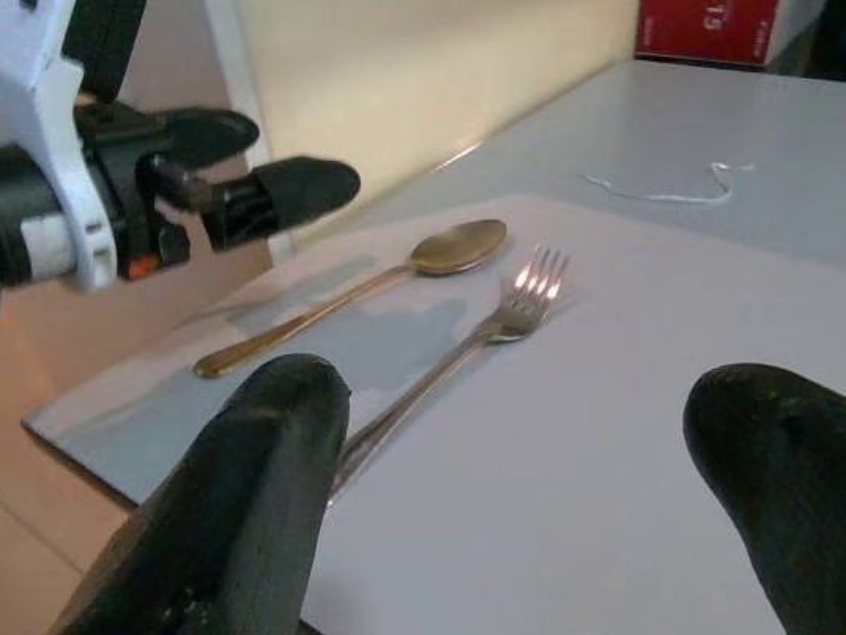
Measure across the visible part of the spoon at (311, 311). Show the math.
True span ≈ 18.5 cm
Edge pixels: (197, 360), (507, 228)
Apparent span = √((507 - 197)² + (360 - 228)²) = 337 px
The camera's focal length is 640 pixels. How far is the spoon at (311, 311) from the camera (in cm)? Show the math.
Distance from the camera = focal length × true span / apparent span = 640 × 18.5 / 337 = 35.1 cm
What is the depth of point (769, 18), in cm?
65.8
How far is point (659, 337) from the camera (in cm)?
29.9
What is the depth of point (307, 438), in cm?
8.5
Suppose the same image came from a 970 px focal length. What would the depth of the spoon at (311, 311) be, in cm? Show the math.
Distance from the camera = focal length × true span / apparent span = 970 × 18.5 / 337 = 53.2 cm
